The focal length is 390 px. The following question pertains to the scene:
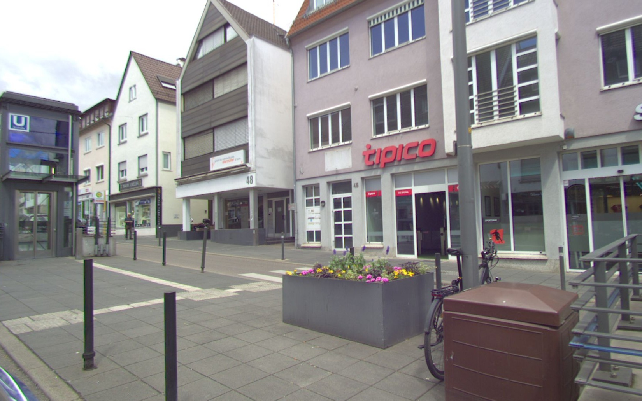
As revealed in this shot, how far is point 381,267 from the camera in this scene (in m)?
11.5

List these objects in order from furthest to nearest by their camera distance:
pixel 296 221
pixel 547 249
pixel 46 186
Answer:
pixel 296 221 > pixel 46 186 > pixel 547 249

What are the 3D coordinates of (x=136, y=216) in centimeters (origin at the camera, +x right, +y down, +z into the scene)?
(-1325, 113, 2816)

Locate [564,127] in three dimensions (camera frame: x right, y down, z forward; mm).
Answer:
(6466, -1875, 10181)

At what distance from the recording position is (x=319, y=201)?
18.0m

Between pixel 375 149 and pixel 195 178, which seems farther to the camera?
pixel 195 178

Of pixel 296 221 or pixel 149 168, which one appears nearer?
pixel 296 221

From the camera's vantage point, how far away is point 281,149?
20557 millimetres

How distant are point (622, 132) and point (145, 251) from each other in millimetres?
17707

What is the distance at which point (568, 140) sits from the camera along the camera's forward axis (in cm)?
1020

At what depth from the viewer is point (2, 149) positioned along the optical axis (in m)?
11.8

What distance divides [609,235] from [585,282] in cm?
188

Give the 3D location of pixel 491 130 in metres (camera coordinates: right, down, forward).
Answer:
(4.78, -1.93, 10.81)

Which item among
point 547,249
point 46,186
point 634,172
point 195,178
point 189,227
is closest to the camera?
point 634,172

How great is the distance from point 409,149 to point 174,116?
792 inches

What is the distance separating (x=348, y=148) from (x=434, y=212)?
257 inches

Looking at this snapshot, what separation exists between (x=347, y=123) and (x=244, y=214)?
968cm

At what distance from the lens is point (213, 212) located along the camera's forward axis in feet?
86.0

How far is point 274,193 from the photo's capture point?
73.6 ft

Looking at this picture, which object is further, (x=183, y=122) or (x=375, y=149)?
(x=183, y=122)

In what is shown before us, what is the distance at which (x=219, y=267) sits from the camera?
38.7ft

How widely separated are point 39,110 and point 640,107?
16965mm

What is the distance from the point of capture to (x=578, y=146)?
10027mm
